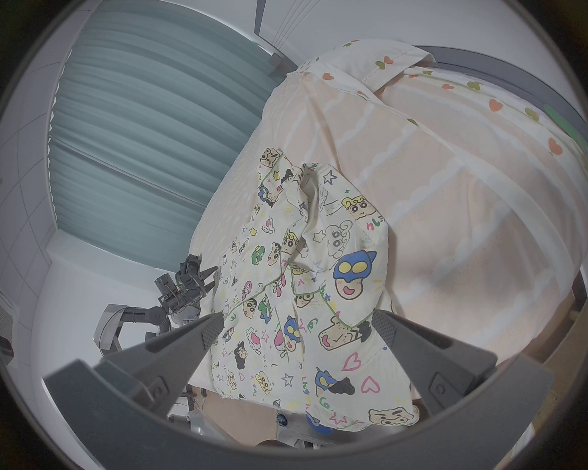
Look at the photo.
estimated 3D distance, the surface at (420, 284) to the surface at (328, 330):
0.107 metres.
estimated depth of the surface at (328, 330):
0.156 metres.
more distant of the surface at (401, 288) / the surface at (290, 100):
The surface at (290, 100).
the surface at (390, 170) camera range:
0.178 metres.
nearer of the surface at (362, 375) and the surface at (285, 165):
The surface at (362, 375).
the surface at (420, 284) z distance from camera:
0.127 metres.
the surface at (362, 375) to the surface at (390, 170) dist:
0.239 metres.
